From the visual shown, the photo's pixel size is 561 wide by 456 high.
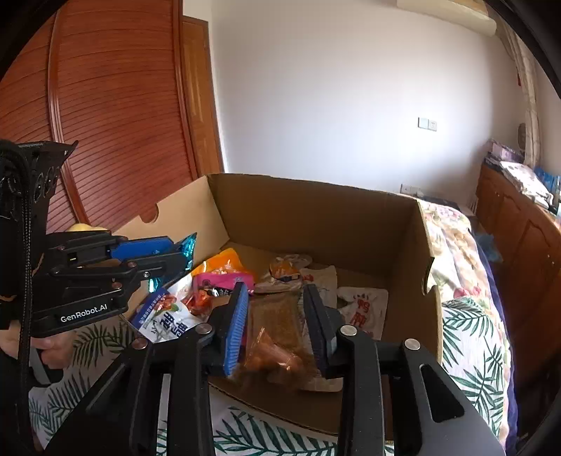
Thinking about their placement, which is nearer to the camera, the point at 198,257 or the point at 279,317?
the point at 279,317

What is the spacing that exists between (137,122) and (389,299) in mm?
1067

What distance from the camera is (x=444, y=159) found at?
129.6cm

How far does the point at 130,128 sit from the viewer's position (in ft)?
2.32

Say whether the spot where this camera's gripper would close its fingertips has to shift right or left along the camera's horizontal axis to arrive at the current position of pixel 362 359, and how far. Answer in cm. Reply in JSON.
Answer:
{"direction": "right", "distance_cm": 2.8}

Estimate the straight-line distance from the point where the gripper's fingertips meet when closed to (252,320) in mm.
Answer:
98

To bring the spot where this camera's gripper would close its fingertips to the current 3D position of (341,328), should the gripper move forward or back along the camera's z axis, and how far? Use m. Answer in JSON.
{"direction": "back", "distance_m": 0.054}

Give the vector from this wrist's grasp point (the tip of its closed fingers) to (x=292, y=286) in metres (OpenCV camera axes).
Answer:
(0.020, 0.028, 0.123)

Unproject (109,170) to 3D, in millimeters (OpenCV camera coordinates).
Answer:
(-674, -254, 670)

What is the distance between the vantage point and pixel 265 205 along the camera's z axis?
301mm

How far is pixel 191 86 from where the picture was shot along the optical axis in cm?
147.9

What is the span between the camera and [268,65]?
1464 mm

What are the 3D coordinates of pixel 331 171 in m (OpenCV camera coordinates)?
(0.502, -0.543, 1.821)

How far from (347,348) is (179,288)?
0.765ft

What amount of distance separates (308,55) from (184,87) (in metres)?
1.09

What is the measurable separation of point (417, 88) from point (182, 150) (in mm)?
1728

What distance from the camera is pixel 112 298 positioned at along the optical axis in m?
0.10

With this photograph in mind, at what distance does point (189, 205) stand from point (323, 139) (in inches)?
65.87

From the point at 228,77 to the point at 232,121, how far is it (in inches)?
18.37

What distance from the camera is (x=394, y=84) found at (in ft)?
3.87

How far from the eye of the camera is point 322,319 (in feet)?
0.27

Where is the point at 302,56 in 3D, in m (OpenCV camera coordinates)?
(0.228, -1.437, 1.323)

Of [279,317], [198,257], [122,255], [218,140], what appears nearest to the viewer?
[122,255]

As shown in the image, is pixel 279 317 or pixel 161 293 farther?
pixel 161 293

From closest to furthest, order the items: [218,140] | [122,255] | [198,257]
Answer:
[122,255], [198,257], [218,140]

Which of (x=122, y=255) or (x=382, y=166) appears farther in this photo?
(x=382, y=166)

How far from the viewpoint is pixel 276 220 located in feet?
1.00
